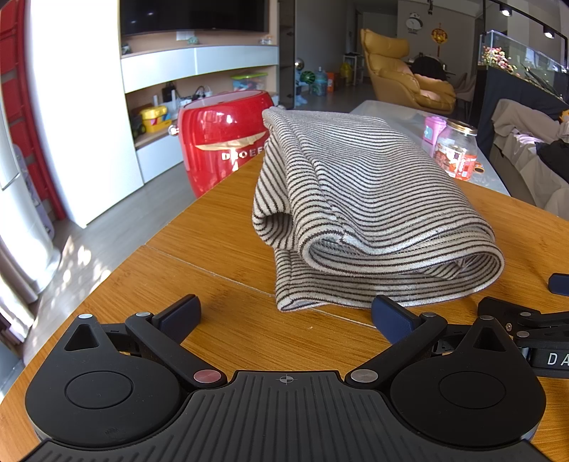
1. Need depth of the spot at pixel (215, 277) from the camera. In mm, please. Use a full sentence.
In camera coordinates, the spot at pixel (215, 277) has a depth of 190 mm.
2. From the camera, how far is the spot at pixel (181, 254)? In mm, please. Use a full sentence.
The spot at pixel (181, 254) has a depth from the camera of 207 mm.
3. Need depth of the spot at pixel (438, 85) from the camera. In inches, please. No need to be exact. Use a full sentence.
The spot at pixel (438, 85) sits 72 in from the camera.
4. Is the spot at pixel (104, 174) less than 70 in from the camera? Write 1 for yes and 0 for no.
1
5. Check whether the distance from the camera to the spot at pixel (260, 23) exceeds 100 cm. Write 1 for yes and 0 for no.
1
